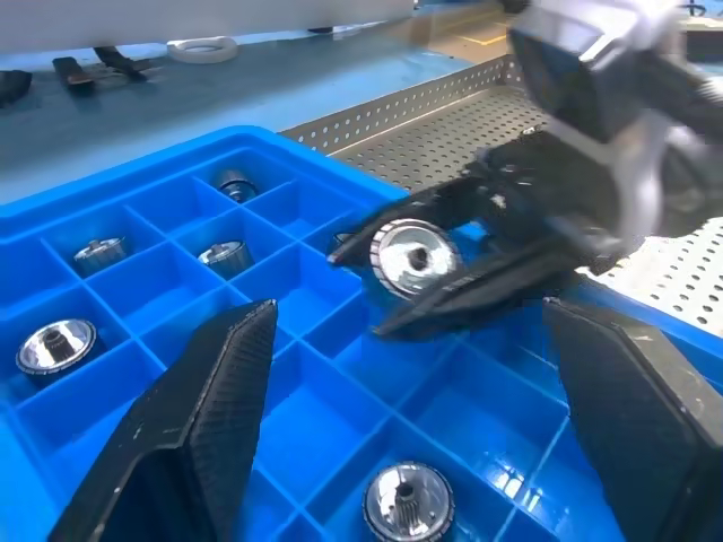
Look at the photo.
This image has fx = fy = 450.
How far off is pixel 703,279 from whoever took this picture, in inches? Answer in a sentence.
From the viewpoint of this photo, pixel 703,279 is 12.6 inches away.
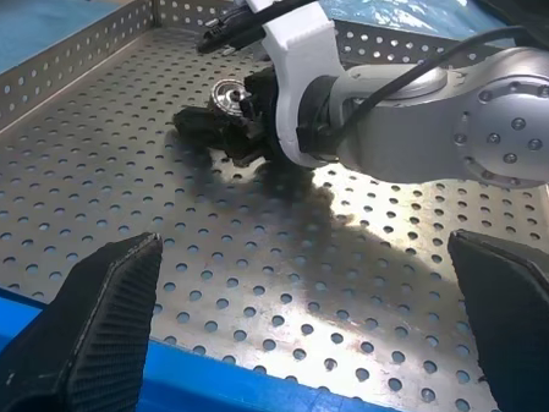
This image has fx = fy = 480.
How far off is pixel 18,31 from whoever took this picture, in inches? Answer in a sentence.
From the viewpoint of this photo, pixel 18,31 is 19.6 inches away.
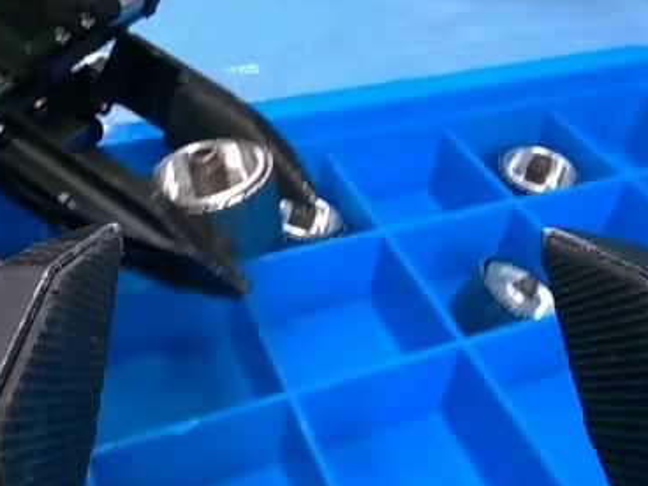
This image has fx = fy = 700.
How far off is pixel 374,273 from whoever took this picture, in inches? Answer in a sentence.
From the viewpoint of this photo, pixel 374,273 is 9.5 inches away.
